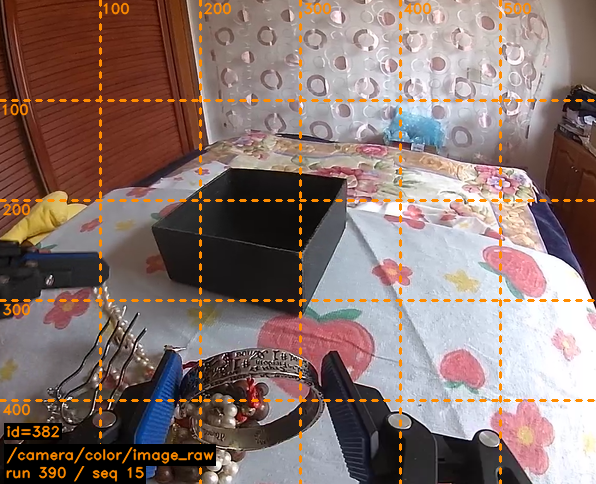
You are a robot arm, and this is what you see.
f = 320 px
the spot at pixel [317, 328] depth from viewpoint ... 0.22 m
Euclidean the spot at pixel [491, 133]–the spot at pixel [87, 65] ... 2.08 m
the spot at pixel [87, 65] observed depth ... 0.77 m
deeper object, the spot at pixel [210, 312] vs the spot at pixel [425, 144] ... the spot at pixel [425, 144]
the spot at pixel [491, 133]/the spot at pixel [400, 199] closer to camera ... the spot at pixel [400, 199]
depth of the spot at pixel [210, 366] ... 0.10 m
